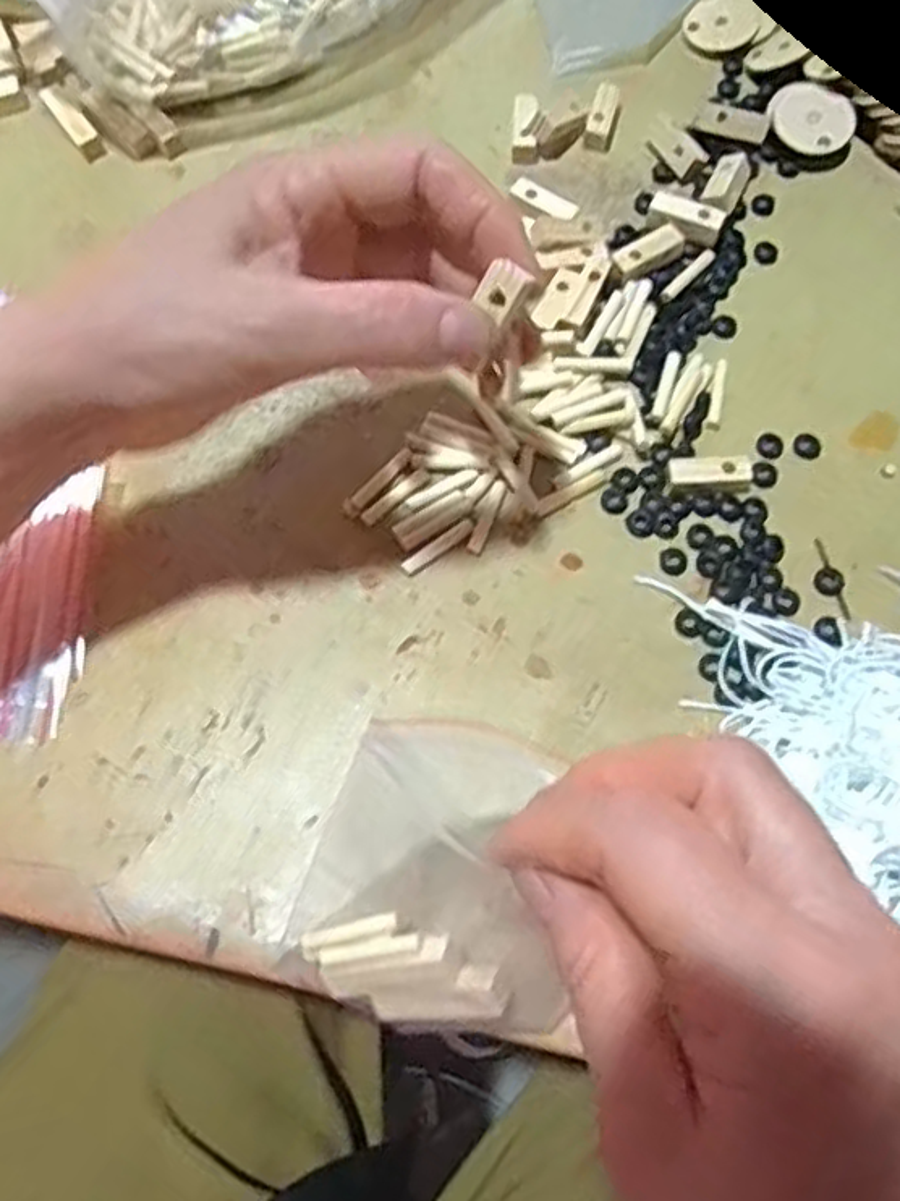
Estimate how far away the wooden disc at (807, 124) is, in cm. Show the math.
Endpoints: (768, 118), (857, 118)
Real size ≈ 3.8 cm
Apparent size = 857 - 768 = 89 px
Focal length ≈ 940 px
Depth = focal length · real size / apparent size = 940 · 3.8 / 89 = 40.1 cm
